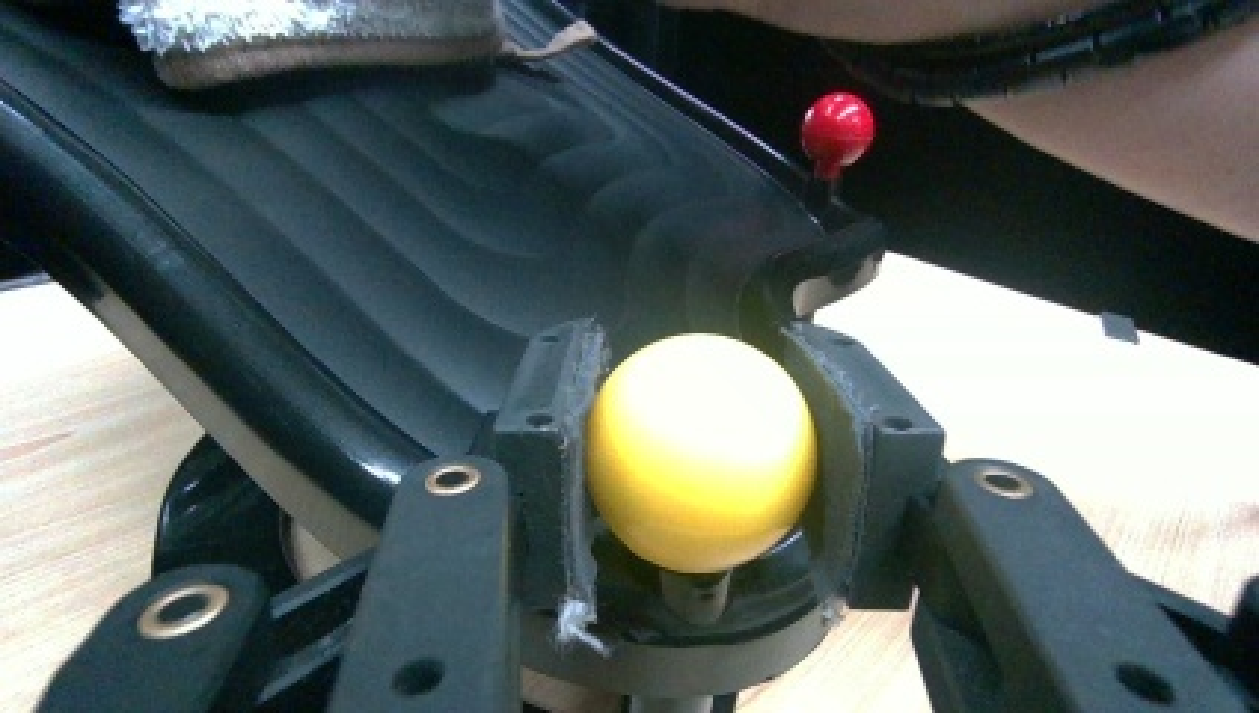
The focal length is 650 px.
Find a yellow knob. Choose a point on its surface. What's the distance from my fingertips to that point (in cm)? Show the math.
Where the fingertips would meet: at (685, 399), depth ≈ 11.4 cm
Yellow knob: at (702, 450), depth ≈ 8.0 cm
Forward = object depth − fingertip depth = 8.0 − 11.4 = -3.4 cm
Right of the fingertips ≈ -0.1 cm
Down from the fingertips ≈ 0.4 cm
Straight-line distance = √(forward² + right² + down²) = √((-3.4)² + (-0.1)² + 0.4²) = 3.4 cm
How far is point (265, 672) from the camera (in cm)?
5.8
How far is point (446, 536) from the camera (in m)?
0.06
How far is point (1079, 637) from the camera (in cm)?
5.1
